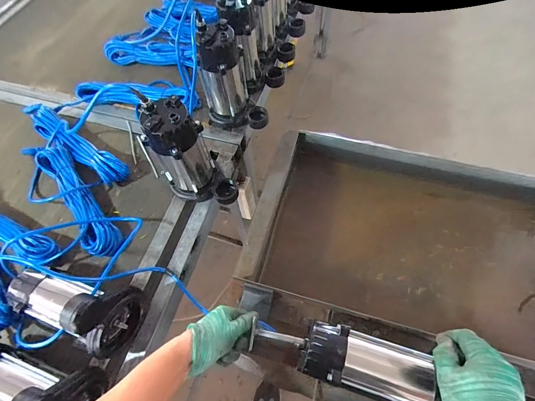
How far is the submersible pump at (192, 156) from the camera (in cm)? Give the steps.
Edges: (138, 93), (200, 202)
Actual size ≈ 25.8 cm
Size in pixels = √((200 − 138)² + (202 − 93)²) = 125 px
Focal length ≈ 300 px
Depth = focal length × actual size ÷ size in pixels = 300 × 25.8 ÷ 125 = 61.9 cm
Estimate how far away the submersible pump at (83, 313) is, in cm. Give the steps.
Edges: (7, 297), (141, 318)
Actual size ≈ 23.8 cm
Size in pixels = √((141 − 7)² + (318 − 297)²) = 136 px
Depth = focal length × actual size ÷ size in pixels = 300 × 23.8 ÷ 136 = 52.5 cm
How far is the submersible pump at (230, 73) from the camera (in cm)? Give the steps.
Edges: (198, 16), (243, 126)
Actual size ≈ 28.5 cm
Size in pixels = √((243 − 198)² + (126 − 16)²) = 119 px
Depth = focal length × actual size ÷ size in pixels = 300 × 28.5 ÷ 119 = 71.8 cm
